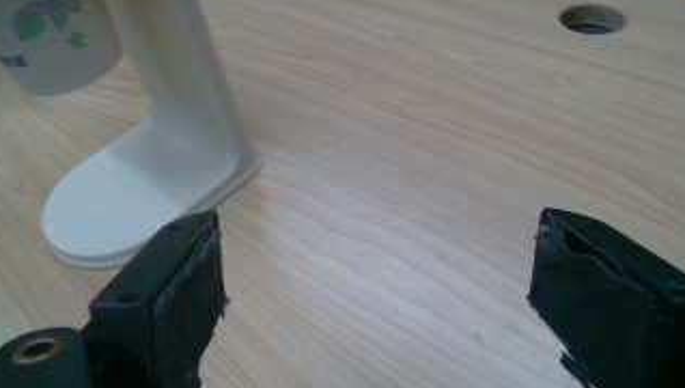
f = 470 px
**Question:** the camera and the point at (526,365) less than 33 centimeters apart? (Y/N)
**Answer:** Y

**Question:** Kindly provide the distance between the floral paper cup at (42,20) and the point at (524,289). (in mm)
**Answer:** approximately 250 millimeters

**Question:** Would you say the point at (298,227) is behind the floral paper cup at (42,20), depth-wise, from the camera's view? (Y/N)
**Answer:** Y

